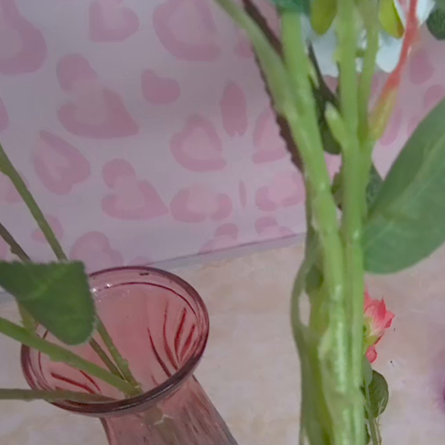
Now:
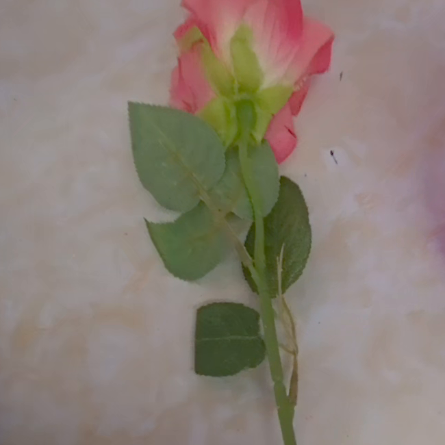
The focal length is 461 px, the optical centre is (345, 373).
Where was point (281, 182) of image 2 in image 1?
[373, 372]
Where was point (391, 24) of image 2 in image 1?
[415, 310]
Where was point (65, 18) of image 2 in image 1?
[268, 289]
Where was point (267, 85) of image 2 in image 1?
[370, 335]
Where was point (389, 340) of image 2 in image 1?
[418, 441]
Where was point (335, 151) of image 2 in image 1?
[392, 361]
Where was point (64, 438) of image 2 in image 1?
out of view
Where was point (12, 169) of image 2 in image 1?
[247, 352]
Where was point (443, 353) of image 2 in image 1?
out of view
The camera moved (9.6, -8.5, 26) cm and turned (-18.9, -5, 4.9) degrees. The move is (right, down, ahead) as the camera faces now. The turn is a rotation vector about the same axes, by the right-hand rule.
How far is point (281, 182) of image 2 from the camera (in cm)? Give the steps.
In image 1: (373, 372)
Lens distortion: small, but non-square pixels can throw off triangulation
Depth by eye: about 21.2 cm
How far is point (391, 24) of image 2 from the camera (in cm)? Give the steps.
In image 1: (415, 310)
Lens distortion: small, but non-square pixels can throw off triangulation
Depth by eye: about 25.3 cm
